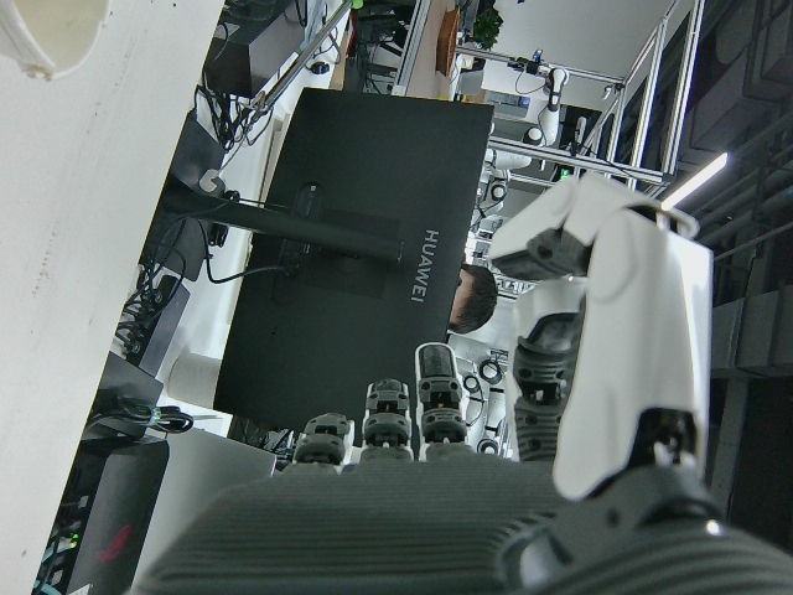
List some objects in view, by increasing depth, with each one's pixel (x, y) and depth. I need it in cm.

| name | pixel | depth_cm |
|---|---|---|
| black Huawei monitor | [310, 342] | 84.4 |
| white paper roll | [192, 378] | 94.1 |

